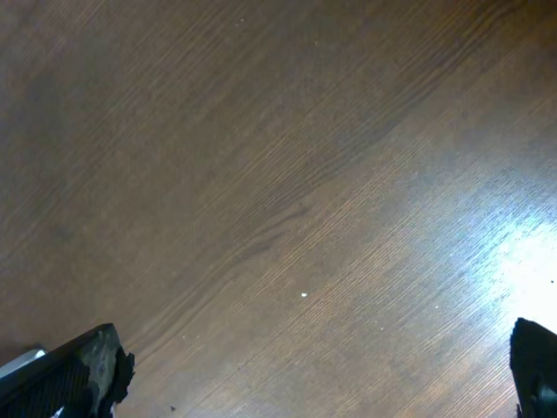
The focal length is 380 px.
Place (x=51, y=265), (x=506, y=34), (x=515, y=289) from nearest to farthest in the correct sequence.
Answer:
(x=506, y=34) < (x=515, y=289) < (x=51, y=265)

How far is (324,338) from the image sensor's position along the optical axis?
38.0 centimetres

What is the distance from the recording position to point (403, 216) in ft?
1.181

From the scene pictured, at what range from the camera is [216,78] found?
361mm

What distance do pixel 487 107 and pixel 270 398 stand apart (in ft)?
1.186

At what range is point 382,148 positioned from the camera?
35.5 cm

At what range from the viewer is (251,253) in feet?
1.235

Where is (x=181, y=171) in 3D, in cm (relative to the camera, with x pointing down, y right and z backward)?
(-3.7, -9.4, -37.3)

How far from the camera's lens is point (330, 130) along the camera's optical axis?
35.7 centimetres

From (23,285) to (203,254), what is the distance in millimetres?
190

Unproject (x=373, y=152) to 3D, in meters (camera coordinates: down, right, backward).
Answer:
(-0.054, 0.091, -0.356)

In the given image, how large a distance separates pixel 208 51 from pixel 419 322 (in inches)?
13.20

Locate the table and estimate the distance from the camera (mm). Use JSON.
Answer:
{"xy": [282, 174], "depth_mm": 365}

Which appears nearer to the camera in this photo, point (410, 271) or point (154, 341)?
point (410, 271)

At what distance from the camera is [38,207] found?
0.389m

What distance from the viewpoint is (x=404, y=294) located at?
0.369m

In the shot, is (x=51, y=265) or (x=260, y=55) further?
(x=51, y=265)

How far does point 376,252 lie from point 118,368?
11.87 inches
